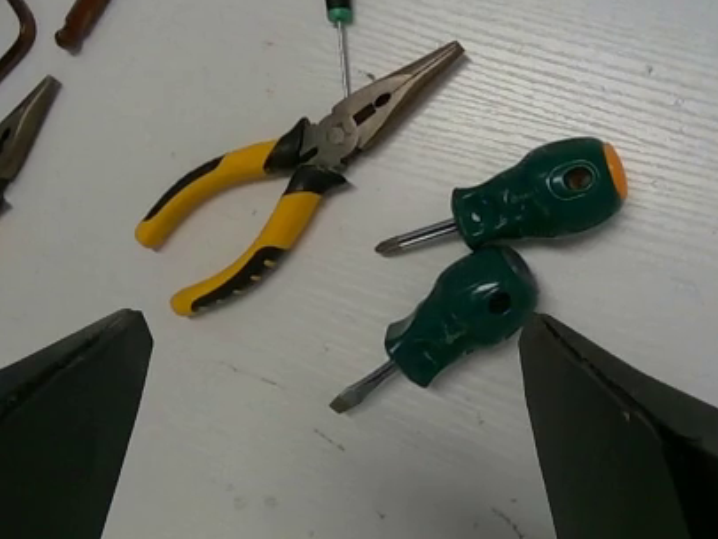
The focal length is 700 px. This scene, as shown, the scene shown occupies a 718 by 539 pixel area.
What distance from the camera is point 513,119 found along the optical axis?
0.271 m

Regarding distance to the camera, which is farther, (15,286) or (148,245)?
(15,286)

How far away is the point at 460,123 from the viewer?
0.277 m

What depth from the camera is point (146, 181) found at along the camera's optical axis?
0.326m

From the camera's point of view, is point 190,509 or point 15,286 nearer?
point 190,509

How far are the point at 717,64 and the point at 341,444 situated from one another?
0.678 ft

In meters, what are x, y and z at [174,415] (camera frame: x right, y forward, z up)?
(-0.085, 0.320, -0.067)

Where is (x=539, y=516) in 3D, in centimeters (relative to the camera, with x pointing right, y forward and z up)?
(6.9, 26.8, -9.5)

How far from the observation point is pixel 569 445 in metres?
0.119

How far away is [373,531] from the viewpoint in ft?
0.950

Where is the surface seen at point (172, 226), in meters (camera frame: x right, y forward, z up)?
(-0.085, 0.316, 0.020)

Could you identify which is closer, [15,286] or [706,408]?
[706,408]

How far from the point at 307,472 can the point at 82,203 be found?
0.553 feet

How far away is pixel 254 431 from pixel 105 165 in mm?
146

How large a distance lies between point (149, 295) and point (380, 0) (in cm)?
16.8

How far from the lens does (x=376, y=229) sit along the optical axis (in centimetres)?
28.9

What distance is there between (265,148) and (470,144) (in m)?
0.086

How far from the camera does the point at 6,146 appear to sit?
34.1 centimetres

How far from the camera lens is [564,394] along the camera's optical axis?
122 millimetres

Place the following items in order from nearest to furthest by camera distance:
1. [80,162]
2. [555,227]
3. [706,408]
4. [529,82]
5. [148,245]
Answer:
[706,408]
[555,227]
[529,82]
[148,245]
[80,162]

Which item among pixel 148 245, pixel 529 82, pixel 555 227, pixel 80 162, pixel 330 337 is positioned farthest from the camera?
pixel 80 162

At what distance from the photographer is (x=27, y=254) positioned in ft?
1.144

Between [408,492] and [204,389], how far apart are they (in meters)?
0.102
